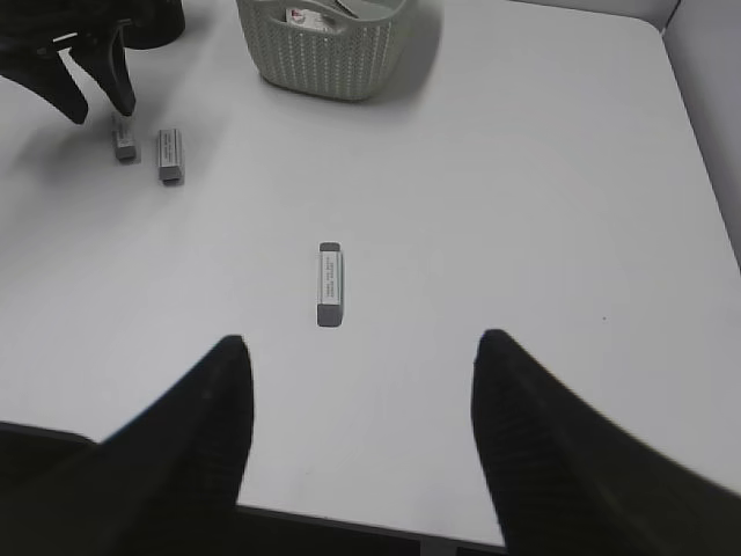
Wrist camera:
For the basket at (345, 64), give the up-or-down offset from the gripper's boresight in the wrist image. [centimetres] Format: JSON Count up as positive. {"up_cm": 2.2}
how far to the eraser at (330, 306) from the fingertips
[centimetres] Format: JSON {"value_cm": 26.2}
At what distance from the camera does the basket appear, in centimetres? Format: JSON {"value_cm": 48.5}
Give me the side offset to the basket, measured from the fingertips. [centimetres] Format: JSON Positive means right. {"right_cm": -1.1}
